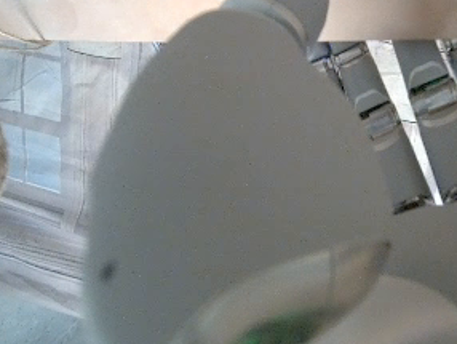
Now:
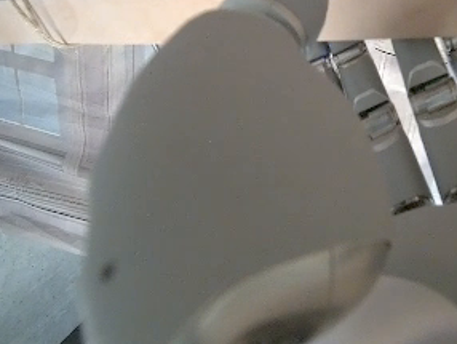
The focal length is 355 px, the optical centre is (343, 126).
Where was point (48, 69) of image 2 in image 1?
[55, 129]
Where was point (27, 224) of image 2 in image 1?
[20, 283]
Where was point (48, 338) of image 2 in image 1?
out of view
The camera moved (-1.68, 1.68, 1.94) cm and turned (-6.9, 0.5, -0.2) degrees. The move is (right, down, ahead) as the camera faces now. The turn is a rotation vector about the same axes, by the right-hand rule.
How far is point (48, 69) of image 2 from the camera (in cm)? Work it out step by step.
In image 1: (55, 129)
Lens distortion: small, but non-square pixels can throw off triangulation
Depth ≈ 67.8 cm
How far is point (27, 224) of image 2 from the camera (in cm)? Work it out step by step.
In image 1: (20, 283)
Lens distortion: small, but non-square pixels can throw off triangulation
Depth ≈ 77.5 cm
